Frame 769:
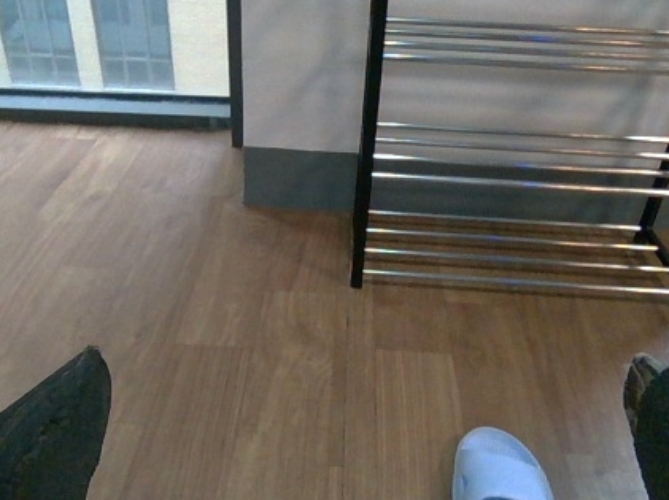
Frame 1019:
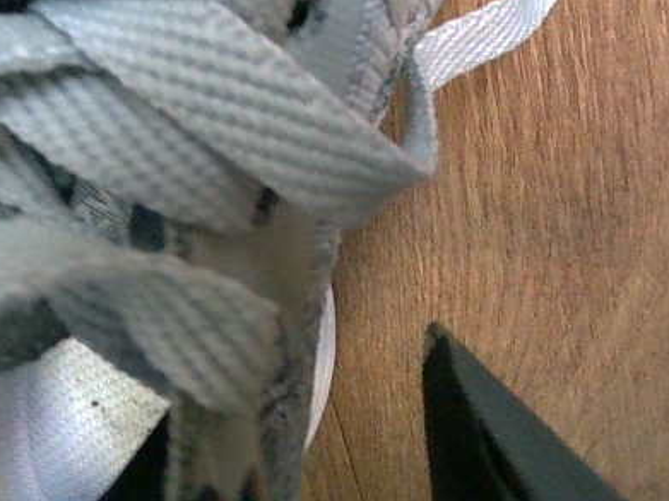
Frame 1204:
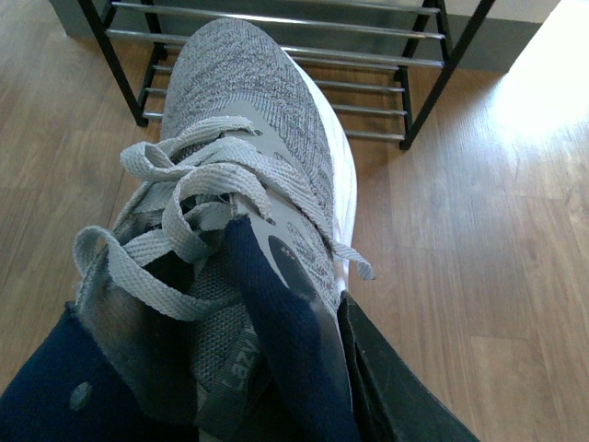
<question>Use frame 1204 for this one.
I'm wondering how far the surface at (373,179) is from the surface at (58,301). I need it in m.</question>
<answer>Around 0.532 m, point to point.</answer>
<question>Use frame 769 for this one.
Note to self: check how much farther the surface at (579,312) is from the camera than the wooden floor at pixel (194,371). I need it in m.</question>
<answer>By about 0.134 m.</answer>
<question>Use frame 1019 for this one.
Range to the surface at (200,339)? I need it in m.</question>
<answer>About 0.062 m from the camera.</answer>
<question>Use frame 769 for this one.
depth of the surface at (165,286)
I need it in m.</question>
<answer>Somewhere near 0.936 m.</answer>
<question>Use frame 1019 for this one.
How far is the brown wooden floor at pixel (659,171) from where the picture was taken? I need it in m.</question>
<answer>Estimated at 0.132 m.</answer>
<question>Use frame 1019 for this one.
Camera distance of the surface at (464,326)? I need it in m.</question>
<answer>Estimated at 0.159 m.</answer>
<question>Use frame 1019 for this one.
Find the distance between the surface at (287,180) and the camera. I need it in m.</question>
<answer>0.062 m from the camera.</answer>
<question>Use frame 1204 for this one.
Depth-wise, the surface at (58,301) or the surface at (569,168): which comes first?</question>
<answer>The surface at (58,301) is closer to the camera.</answer>
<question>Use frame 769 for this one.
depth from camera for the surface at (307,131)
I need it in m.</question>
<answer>Maybe 1.040 m.</answer>
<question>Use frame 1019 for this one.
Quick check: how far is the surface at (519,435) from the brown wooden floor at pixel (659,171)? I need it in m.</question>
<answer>Somewhere around 0.075 m.</answer>
